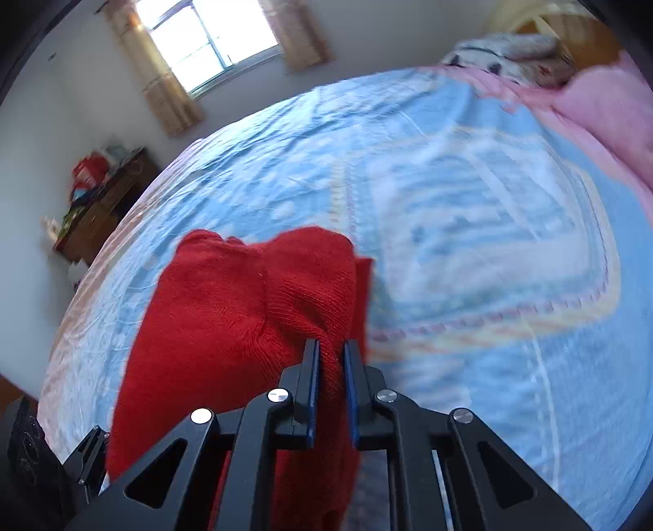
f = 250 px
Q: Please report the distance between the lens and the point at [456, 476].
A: Roughly 4.7 centimetres.
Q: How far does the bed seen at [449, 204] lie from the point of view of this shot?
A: I'd estimate 20.3 centimetres.
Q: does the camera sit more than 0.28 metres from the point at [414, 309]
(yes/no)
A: No.
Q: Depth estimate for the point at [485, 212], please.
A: I'd say 18.4 centimetres.
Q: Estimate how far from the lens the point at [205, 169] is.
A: I'd estimate 56.5 centimetres.
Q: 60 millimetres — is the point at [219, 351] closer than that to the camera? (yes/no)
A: No.
